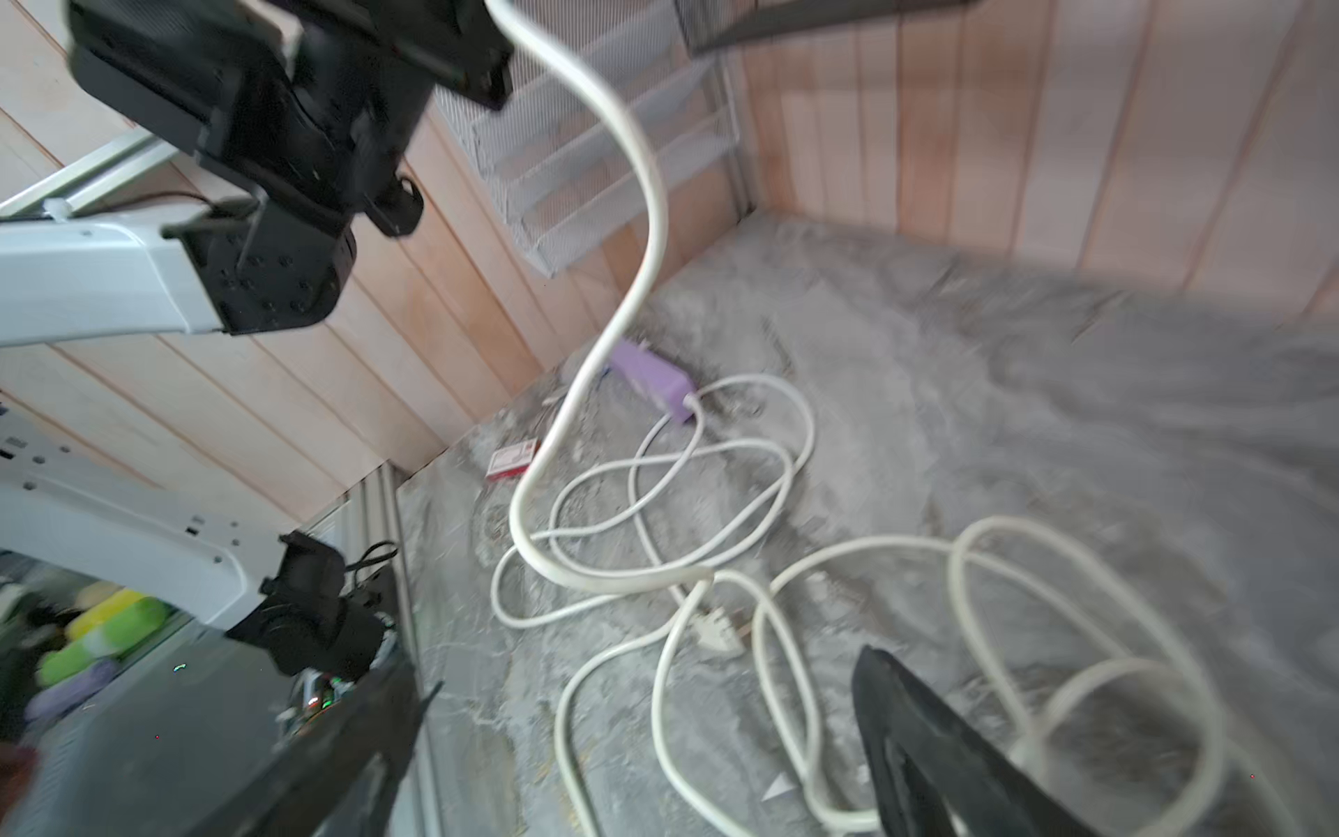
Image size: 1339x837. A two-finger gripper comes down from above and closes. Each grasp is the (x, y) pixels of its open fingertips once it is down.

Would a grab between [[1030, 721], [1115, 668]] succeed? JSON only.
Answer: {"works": false, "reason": "too_narrow"}

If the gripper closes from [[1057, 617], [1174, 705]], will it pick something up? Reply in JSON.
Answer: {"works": false, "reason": "off_balance"}

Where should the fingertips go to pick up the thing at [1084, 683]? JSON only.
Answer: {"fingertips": [[1040, 670], [1103, 725]]}

